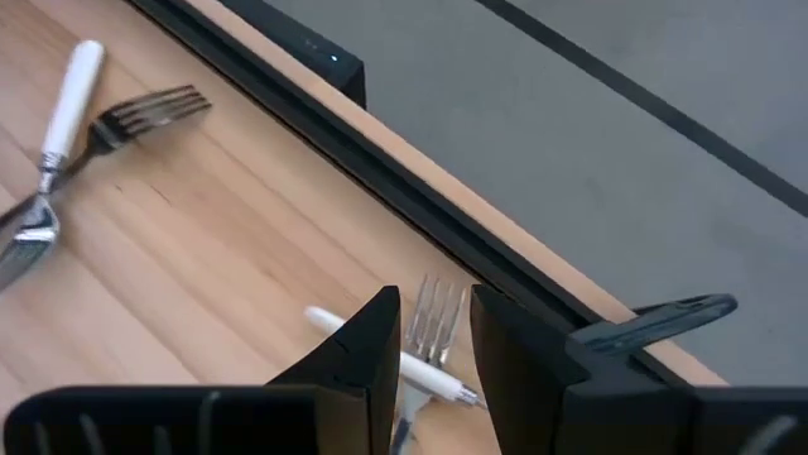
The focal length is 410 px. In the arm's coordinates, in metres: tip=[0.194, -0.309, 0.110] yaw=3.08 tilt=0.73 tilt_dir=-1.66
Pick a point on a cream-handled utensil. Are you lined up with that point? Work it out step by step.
Cream-handled utensil: at (436, 374)
Spot straight below the gripper: (414, 343)
Error right in the picture ≈ 0.011 m
Error up in the picture ≈ -0.015 m
Picture right, in the arm's axes = (cos(yaw), sin(yaw)) = (cos(3.08), sin(3.08)) = (-0.998, 0.062)
Picture up, in the arm's axes = (-sin(yaw), cos(yaw)) = (-0.062, -0.998)
Move = error right · picture right + error up · picture up = 0.011 · (-0.998, 0.062) + (-0.015) · (-0.062, -0.998) = (-0.010, 0.016) m
Goal = tip + move = (0.194, -0.309) + (-0.010, 0.016) = (0.184, -0.293) m
Length of the move = √((-0.010)² + 0.016²) = 0.019 m
Lined up (within 0.02 m)? 0.019 < 0.02, so yes
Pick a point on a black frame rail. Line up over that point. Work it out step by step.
Black frame rail: at (417, 190)
Spot straight below the gripper: (414, 343)
Error right in the picture ≈ 0.002 m
Error up in the picture ≈ 0.081 m
Picture right, in the arm's axes = (cos(yaw), sin(yaw)) = (cos(3.08), sin(3.08)) = (-0.998, 0.062)
Picture up, in the arm's axes = (-sin(yaw), cos(yaw)) = (-0.062, -0.998)
Move = error right · picture right + error up · picture up = 0.002 · (-0.998, 0.062) + 0.081 · (-0.062, -0.998) = (-0.007, -0.081) m
Goal = tip + move = (0.194, -0.309) + (-0.007, -0.081) = (0.187, -0.390) m
Length of the move = √((-0.007)² + (-0.081)²) = 0.081 m
Lined up already (within 0.02 m)? 0.081 ≥ 0.02, so no
